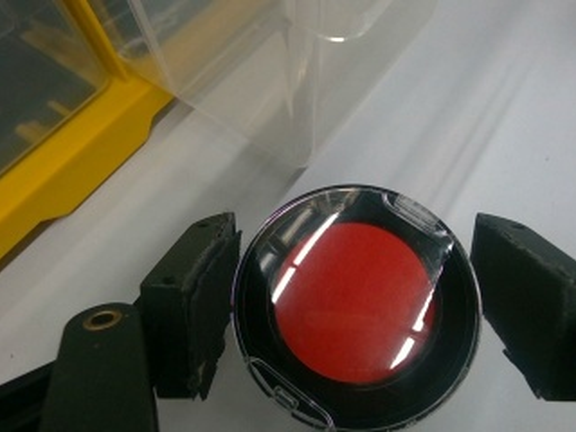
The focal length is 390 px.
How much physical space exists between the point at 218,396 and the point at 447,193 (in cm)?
12.7

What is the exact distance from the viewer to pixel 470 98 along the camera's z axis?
0.646 feet

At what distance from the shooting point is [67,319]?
0.16 m

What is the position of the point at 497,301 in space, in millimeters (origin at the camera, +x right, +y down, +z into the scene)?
(46, 19, 82)

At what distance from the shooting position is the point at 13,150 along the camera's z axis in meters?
0.17

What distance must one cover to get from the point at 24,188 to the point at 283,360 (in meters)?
0.14

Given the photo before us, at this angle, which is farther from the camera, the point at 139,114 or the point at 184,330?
the point at 139,114

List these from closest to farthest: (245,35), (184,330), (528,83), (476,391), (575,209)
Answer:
(184,330) → (245,35) → (476,391) → (575,209) → (528,83)

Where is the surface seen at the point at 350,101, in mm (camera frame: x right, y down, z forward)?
(33, -59, 201)

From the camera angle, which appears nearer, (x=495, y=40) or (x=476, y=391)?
(x=476, y=391)

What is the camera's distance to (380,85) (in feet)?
0.67

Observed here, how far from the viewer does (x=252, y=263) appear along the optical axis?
86 mm

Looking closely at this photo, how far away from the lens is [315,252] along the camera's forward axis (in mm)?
86

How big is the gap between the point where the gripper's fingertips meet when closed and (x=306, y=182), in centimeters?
7.2

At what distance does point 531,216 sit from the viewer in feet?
0.54

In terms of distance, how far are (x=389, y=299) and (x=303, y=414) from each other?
0.092ft

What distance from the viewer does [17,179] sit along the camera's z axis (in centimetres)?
16.1

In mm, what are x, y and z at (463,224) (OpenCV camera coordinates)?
(77, 4, 165)

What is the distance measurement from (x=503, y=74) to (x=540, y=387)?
0.19 metres

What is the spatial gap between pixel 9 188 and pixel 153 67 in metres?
0.07

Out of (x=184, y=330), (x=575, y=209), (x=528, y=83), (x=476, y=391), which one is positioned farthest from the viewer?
(x=528, y=83)

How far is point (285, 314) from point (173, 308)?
0.02 meters

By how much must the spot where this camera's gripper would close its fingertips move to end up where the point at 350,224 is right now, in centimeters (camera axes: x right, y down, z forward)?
(-0.5, -0.6, -2.4)

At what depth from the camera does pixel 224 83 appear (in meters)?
0.14

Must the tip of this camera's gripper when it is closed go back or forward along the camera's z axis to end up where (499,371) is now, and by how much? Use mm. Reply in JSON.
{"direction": "forward", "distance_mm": 25}

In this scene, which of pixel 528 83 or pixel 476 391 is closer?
pixel 476 391

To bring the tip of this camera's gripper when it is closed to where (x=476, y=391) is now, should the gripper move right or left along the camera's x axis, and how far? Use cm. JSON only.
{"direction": "right", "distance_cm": 4.9}
